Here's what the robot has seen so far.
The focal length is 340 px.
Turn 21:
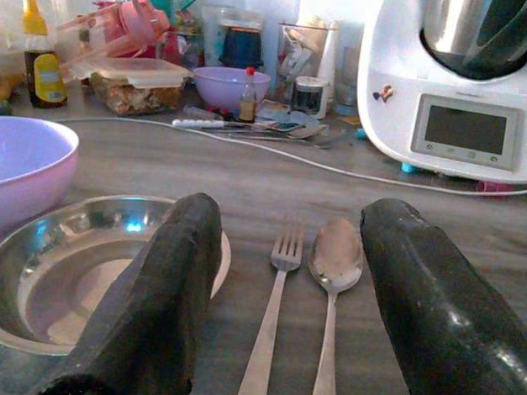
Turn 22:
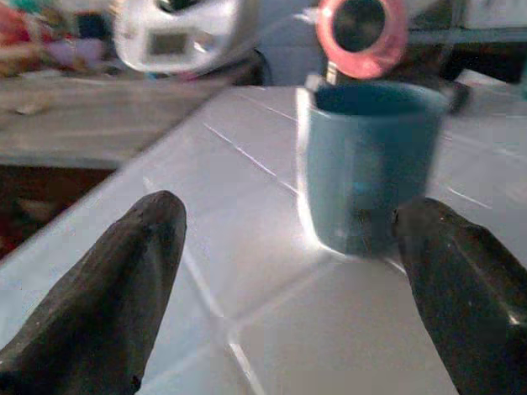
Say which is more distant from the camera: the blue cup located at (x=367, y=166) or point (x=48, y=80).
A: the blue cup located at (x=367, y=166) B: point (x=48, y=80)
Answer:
B: point (x=48, y=80)
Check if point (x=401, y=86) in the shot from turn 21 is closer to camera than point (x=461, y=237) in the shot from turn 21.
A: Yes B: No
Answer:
B: No
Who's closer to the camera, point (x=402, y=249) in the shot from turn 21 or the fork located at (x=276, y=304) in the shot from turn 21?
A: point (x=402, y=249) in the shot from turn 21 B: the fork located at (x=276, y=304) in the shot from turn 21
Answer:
A: point (x=402, y=249) in the shot from turn 21
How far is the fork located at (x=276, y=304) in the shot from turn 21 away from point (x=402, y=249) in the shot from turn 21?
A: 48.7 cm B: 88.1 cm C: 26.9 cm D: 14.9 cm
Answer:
D: 14.9 cm
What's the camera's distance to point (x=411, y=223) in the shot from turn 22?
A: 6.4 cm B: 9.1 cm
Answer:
B: 9.1 cm
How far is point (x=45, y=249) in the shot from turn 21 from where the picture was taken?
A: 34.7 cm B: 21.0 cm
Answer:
B: 21.0 cm
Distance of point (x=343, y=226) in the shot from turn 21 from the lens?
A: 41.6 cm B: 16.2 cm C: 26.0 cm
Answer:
C: 26.0 cm
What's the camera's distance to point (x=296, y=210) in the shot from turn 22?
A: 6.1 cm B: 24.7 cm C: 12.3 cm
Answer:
B: 24.7 cm
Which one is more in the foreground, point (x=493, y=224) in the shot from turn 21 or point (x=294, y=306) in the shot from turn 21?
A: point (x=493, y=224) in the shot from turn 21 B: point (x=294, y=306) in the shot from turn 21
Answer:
B: point (x=294, y=306) in the shot from turn 21
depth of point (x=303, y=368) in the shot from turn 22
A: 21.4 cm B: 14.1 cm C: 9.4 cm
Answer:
B: 14.1 cm
